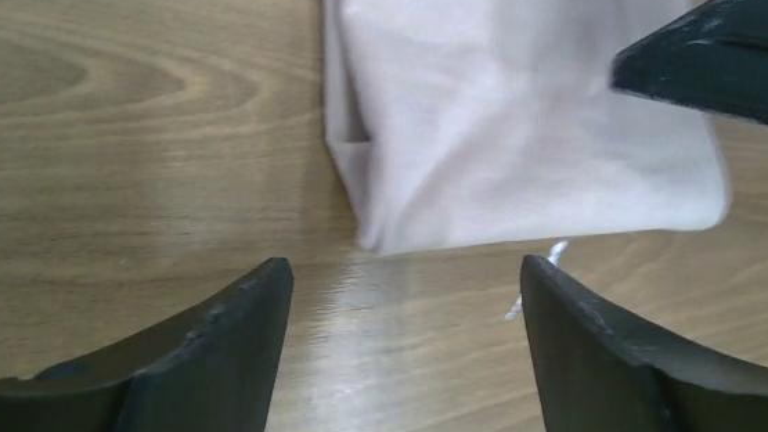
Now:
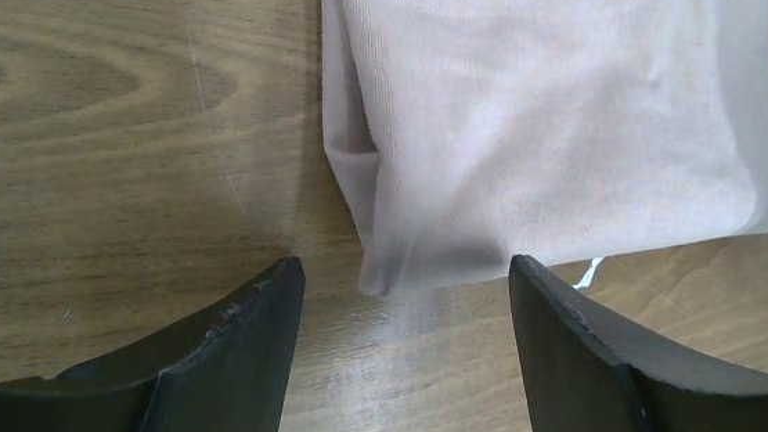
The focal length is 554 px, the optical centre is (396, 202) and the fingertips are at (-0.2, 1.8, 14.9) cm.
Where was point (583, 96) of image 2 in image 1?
[534, 105]
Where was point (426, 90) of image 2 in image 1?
[408, 96]
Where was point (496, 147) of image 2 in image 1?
[464, 141]
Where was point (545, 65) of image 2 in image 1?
[502, 80]
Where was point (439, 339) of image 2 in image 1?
[424, 307]
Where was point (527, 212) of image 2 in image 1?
[491, 191]
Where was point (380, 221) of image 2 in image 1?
[372, 198]
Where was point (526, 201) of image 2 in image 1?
[490, 183]
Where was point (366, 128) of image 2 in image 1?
[360, 124]
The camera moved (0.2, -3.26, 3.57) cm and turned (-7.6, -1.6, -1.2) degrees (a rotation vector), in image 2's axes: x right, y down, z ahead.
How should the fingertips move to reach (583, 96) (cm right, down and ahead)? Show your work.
Same point in image 1: (534, 105)
Lens distortion: small
Without the rotation = (534, 105) rotated by (7.6, 1.6, 1.2) degrees = (558, 29)
Parallax in y = 29 - 96 = -67 px
Pixels from centre = 29 - 202 = -173 px
Depth = (focal length × move down - pixels from centre × move ahead) / parallax = (554 × (-3.26) - (-173) × 3.57) / (-67) = (-1806.04 - (-617.61)) / (-67) = -1188.43 / (-67) = 17.7 cm
Right of the camera = (x - centre x) × depth / focal length = (583 - 396) × 17.7 / 554 = 6.0 cm
Down from the camera = (y - centre y) × depth / focal length = (96 - 202) × 17.7 / 554 = -3.4 cm
Offset = (right, down, depth) - fingertips = (6.0, -3.4, 17.7) - (-0.2, 1.8, 14.9) = (6.2, -5.2, 2.8) cm
Between the fingers? no
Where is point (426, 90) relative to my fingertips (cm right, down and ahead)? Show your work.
Same point in image 1: (408, 96)
Lens distortion: small
Without the rotation = (408, 96) rotated by (7.6, 1.6, 1.2) degrees = (427, 18)
Parallax in y = 18 - 90 = -72 px
Pixels from centre = 18 - 202 = -184 px
Depth = (focal length × move down - pixels from centre × move ahead) / parallax = (554 × (-3.26) - (-184) × 3.57) / (-72) = (-1806.04 - (-656.88)) / (-72) = -1149.16 / (-72) = 16.0 cm
Right of the camera = (x - centre x) × depth / focal length = (426 - 396) × 16.0 / 554 = 0.9 cm
Down from the camera = (y - centre y) × depth / focal length = (90 - 202) × 16.0 / 554 = -3.2 cm
Offset = (right, down, depth) - fingertips = (0.9, -3.2, 16.0) - (-0.2, 1.8, 14.9) = (1.1, -5.0, 1.1) cm
Between the fingers? no
